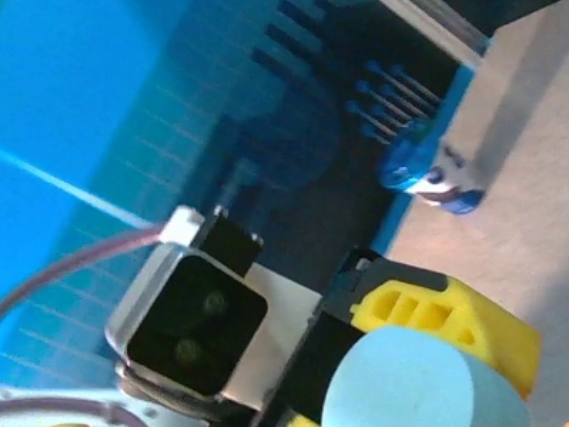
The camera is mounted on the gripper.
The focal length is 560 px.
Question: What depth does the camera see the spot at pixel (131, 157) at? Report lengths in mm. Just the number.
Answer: 779

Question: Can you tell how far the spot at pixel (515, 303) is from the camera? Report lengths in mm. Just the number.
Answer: 524

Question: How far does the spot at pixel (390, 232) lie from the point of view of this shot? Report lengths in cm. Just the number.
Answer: 86.2

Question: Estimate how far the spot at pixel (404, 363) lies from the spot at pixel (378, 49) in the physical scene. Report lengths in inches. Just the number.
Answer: 32.4

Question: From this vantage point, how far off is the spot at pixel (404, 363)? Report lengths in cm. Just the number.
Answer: 13.0

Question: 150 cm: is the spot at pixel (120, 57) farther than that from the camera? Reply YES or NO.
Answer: NO

